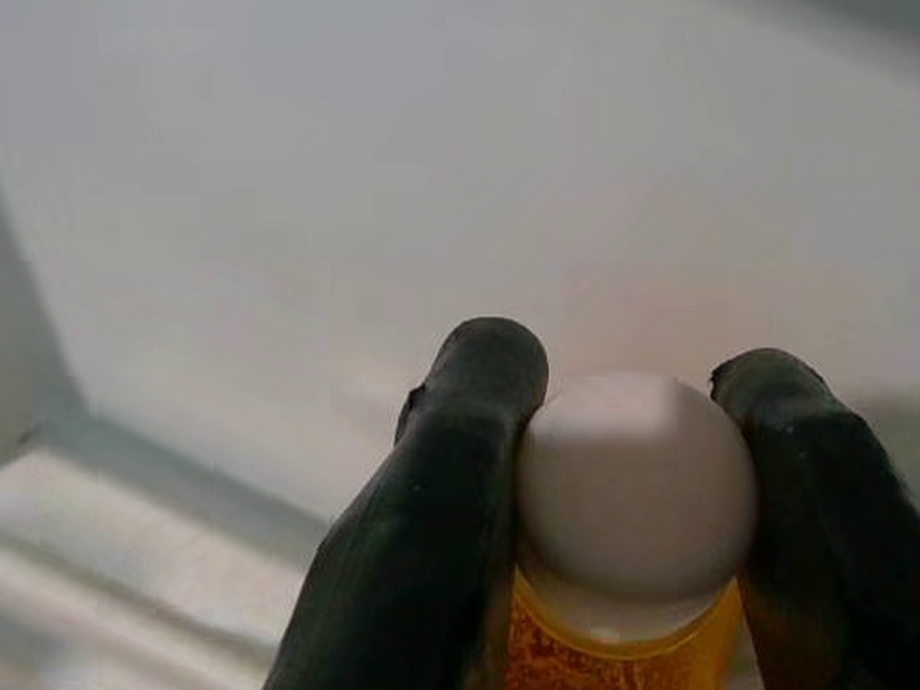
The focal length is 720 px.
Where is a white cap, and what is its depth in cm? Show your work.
Pixel: (636, 473)
Edges: (636, 373), (636, 640)
Size in the image = 640 − 373 = 267 px
True size ≈ 3.1 cm
Distance = focal length × true size ÷ size in the image = 720 × 3.1 ÷ 267 = 8.4 cm
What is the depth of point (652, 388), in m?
0.088
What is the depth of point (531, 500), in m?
0.078
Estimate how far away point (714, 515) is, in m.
0.076
